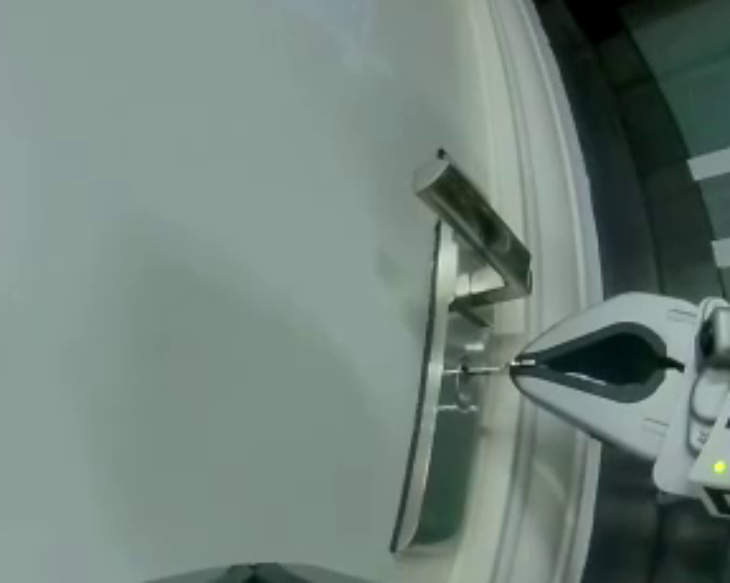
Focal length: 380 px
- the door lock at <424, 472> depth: 246 mm
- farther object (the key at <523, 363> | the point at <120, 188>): the key at <523, 363>
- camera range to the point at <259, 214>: 208 mm
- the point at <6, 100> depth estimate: 124 mm
